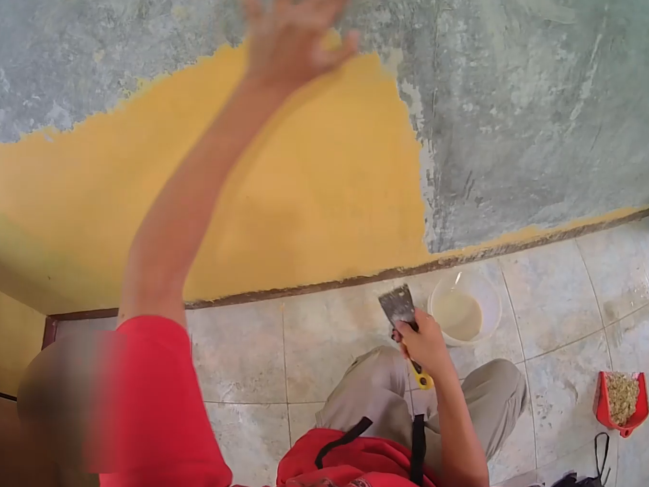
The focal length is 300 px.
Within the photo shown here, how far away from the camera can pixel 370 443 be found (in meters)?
0.473

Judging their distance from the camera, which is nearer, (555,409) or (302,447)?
(302,447)

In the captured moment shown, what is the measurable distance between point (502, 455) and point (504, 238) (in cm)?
69.2

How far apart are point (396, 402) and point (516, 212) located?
23.00 inches

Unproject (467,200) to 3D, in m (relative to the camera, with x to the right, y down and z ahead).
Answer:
(0.327, -0.100, 0.612)

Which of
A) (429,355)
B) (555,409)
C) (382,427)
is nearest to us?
(429,355)

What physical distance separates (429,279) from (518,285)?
327 mm

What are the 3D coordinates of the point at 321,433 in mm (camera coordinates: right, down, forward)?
(-6, 386, 510)

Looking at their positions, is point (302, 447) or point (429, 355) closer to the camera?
point (429, 355)

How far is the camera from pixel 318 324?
94.9 cm

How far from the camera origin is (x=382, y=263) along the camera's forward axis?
872mm

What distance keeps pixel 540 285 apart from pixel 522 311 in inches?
4.83

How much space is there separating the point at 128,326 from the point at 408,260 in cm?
77.8

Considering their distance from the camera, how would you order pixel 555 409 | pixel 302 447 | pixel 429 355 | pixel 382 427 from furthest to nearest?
pixel 555 409 → pixel 382 427 → pixel 302 447 → pixel 429 355

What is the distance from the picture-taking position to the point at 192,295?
973 mm

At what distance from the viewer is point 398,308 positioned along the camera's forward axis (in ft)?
1.666

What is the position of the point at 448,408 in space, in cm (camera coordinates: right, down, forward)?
(19.2, 25.3, 37.2)

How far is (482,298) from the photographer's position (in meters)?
0.800

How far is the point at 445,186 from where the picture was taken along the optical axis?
0.566 meters

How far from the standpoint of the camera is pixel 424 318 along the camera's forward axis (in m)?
0.454

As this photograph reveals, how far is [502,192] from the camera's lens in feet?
1.944

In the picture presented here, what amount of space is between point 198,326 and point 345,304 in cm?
57.4

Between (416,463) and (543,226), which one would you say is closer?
(416,463)
